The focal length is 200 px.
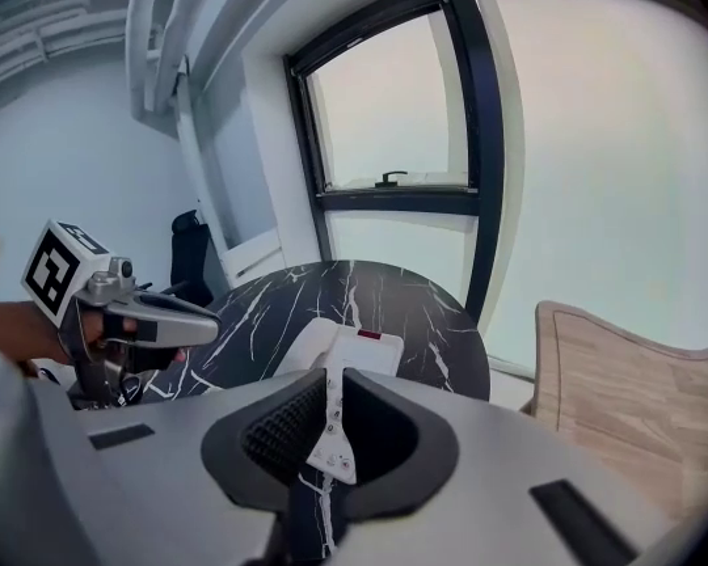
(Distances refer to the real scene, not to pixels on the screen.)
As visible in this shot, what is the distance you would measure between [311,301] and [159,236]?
1685mm

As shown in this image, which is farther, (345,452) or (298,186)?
(298,186)

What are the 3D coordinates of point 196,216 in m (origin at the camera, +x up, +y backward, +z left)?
(0.519, -1.227, 1.230)

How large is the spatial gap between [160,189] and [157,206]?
0.146 meters

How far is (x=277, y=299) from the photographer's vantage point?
57.5 centimetres

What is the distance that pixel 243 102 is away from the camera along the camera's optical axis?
27.13 inches

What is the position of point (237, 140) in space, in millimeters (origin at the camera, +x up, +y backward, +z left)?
(825, -872, 652)

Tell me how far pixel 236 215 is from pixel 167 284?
94.0 centimetres

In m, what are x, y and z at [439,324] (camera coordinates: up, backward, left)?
(-0.088, -0.408, -0.183)

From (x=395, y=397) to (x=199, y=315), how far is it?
0.647ft

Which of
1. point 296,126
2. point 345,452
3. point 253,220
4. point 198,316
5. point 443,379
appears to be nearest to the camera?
point 198,316

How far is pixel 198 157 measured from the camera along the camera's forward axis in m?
0.971

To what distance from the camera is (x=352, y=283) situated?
0.597 metres

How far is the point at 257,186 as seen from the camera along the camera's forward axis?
3.087 feet

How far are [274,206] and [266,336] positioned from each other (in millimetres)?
752

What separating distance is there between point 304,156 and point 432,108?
2.276 ft

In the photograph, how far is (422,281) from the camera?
22.11 inches

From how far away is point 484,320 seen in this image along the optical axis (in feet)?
2.793

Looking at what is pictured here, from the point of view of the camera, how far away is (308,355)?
10.77 inches

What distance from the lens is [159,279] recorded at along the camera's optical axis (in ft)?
4.137

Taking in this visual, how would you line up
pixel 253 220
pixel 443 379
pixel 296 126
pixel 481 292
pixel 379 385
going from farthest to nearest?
pixel 253 220 → pixel 296 126 → pixel 481 292 → pixel 443 379 → pixel 379 385

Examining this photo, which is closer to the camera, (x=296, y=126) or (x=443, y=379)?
(x=443, y=379)
